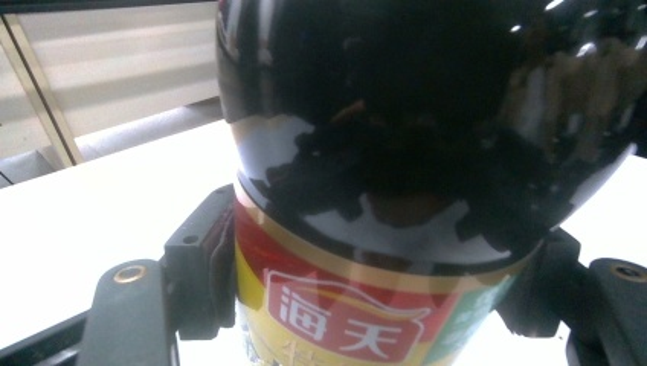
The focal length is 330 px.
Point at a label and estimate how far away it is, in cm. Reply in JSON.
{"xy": [337, 311], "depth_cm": 6.1}
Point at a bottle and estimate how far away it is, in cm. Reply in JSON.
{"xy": [432, 121], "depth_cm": 4.2}
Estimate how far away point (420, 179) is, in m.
0.046
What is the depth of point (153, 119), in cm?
146.8
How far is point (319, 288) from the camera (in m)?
0.060
